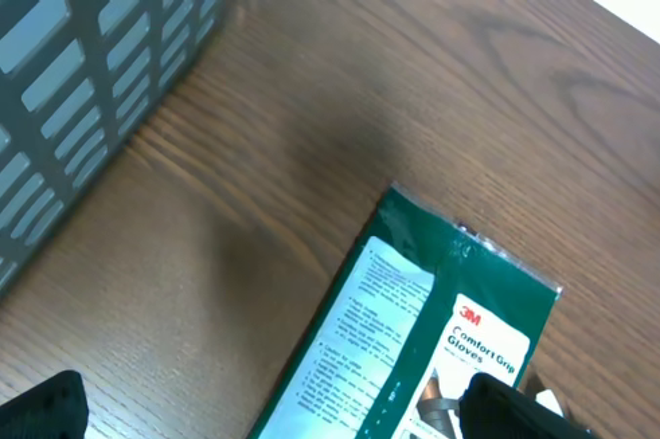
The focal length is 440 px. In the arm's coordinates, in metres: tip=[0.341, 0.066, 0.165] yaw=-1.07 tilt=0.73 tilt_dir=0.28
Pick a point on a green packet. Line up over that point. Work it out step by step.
Green packet: pixel (434, 309)
Going straight down, the gripper lands at: (212, 368)
Gap right in the picture ≈ 0.139 m
Gap up in the picture ≈ 0.038 m
Picture right, in the arm's axes = (cos(yaw), sin(yaw)) = (cos(-1.07), sin(-1.07)) = (0.480, -0.877)
Picture up, in the arm's axes = (-sin(yaw), cos(yaw)) = (0.877, 0.480)
Move = gap right * picture right + gap up * picture up = 0.139 * (0.480, -0.877) + 0.038 * (0.877, 0.480) = (0.100, -0.104) m
Goal = tip + move = (0.341, 0.066) + (0.100, -0.104) = (0.441, -0.038) m
Distance to move = sqrt(0.100^2 + (-0.104)^2) = 0.144 m
Lined up before moving (within 0.02 m)? 0.144 >= 0.02, so no
